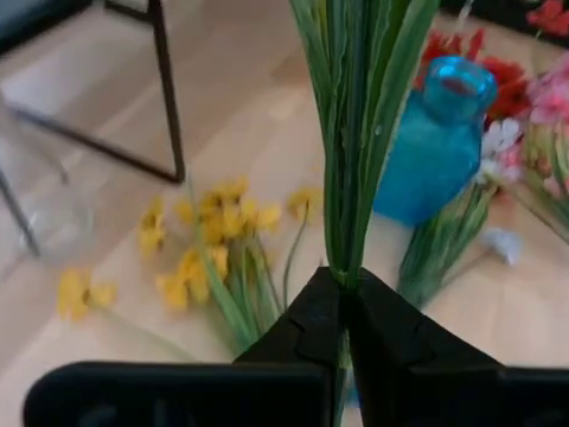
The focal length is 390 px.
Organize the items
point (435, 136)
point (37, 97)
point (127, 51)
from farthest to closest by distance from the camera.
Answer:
point (127, 51), point (37, 97), point (435, 136)

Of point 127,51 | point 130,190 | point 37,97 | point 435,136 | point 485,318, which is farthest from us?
point 127,51

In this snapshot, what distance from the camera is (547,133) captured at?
1.334 feet

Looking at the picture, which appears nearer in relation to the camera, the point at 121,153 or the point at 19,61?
the point at 121,153

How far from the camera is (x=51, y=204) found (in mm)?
304

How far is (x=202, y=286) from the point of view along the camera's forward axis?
24.8cm

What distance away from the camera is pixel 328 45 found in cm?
8.7

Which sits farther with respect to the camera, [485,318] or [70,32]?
[70,32]

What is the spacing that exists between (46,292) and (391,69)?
0.889ft

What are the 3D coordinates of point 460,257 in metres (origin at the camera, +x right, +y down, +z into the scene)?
(0.146, 0.037, 0.314)

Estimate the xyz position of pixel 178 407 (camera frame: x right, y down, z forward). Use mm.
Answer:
(-10, 19, 36)

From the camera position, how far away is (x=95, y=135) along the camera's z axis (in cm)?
34.9

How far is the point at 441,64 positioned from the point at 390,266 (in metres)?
0.151

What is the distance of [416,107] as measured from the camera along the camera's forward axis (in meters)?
0.257

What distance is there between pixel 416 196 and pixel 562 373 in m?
0.270

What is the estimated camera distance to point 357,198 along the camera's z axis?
9.2 cm

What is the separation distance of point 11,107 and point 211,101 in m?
0.183

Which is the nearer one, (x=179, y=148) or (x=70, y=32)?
(x=179, y=148)

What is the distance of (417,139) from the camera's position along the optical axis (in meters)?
0.255

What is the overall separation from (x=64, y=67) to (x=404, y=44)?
0.421 metres

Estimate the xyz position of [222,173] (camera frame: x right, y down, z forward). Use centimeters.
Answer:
(-5.5, -3.5, 33.9)

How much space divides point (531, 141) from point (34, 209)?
440 millimetres

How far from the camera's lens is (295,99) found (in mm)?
409
